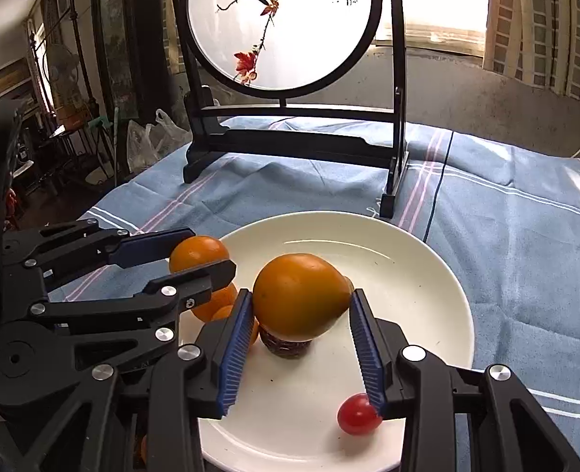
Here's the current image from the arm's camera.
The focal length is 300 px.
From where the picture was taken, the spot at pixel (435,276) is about 23.3 cm away.
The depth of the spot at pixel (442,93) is 83.8 cm.
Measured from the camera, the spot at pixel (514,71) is 55.4 cm away.
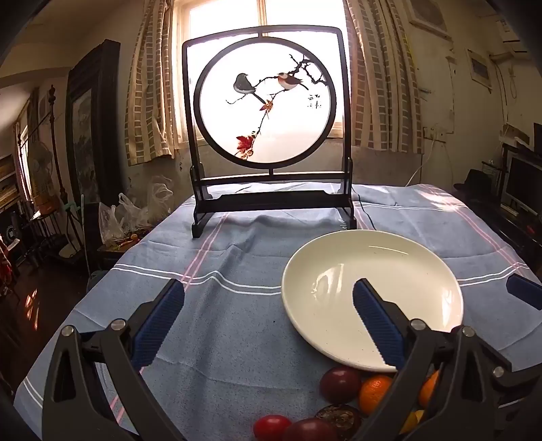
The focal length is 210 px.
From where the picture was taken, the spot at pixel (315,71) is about 34.8 cm away.
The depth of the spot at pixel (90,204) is 113.5 cm.
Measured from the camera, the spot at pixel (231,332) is 21.7 cm away.
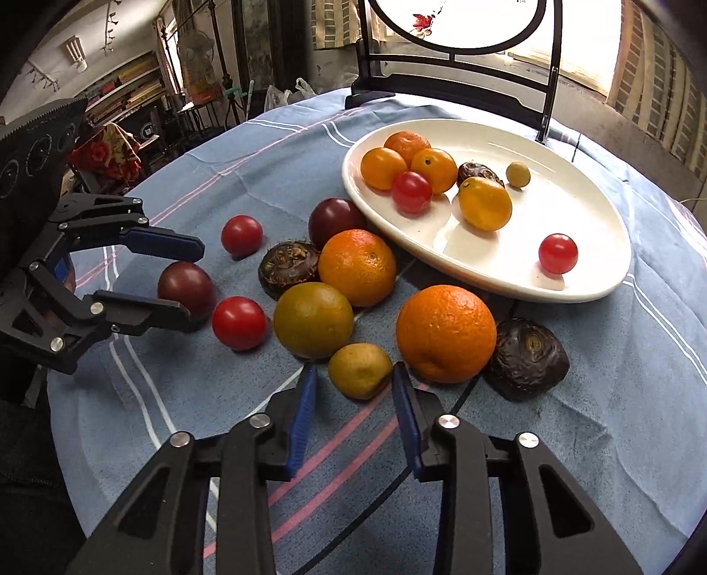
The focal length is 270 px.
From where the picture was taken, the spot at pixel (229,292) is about 16.7 cm away.
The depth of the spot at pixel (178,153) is 238.9 cm.
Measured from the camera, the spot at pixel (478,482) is 5.1 cm away.
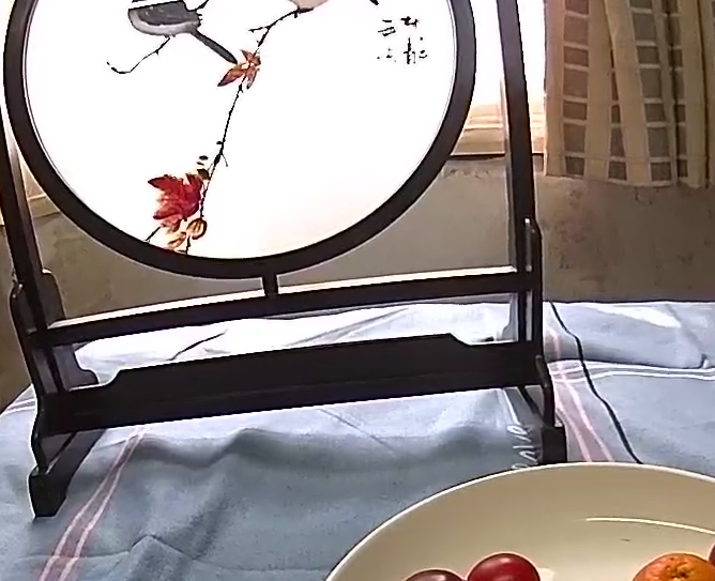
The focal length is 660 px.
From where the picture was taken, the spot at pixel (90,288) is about 119.2 cm away.
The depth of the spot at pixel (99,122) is 39.4 cm.
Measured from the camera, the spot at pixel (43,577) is 31.2 cm away.
